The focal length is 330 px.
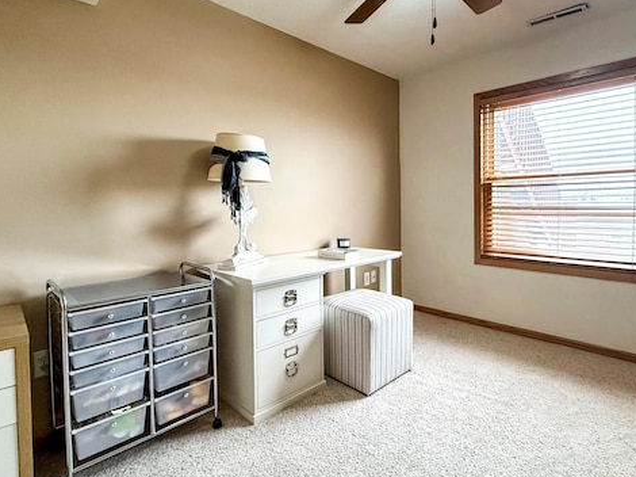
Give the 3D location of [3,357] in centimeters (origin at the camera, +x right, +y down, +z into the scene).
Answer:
(-108, 40, 119)

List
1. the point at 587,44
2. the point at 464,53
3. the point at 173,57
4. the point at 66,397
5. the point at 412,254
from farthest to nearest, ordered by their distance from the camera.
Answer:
the point at 412,254
the point at 464,53
the point at 587,44
the point at 173,57
the point at 66,397

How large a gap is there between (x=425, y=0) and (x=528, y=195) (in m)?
1.82

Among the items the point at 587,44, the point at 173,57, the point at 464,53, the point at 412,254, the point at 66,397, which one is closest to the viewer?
the point at 66,397

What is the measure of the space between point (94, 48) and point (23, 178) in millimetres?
773

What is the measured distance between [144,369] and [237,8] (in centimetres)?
225

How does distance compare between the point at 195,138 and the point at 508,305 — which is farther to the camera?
the point at 508,305

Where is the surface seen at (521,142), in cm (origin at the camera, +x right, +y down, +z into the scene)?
(178, -85, 286)

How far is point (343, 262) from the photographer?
7.47ft

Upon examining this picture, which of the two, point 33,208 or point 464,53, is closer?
point 33,208

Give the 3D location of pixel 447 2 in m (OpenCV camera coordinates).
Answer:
(0.85, -1.56, 2.07)

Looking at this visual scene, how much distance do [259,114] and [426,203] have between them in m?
1.99

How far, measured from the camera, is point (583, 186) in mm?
2580

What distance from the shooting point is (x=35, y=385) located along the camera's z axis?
1.71m

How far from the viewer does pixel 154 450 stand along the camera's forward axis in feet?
5.53

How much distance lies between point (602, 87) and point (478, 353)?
222 centimetres

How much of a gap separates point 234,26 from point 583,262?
3.18m

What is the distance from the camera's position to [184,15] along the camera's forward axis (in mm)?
1996

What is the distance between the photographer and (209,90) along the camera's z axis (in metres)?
2.15

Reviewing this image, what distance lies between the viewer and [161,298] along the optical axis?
161 cm

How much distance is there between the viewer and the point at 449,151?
3.25 meters

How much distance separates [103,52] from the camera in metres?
1.75

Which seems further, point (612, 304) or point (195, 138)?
point (612, 304)
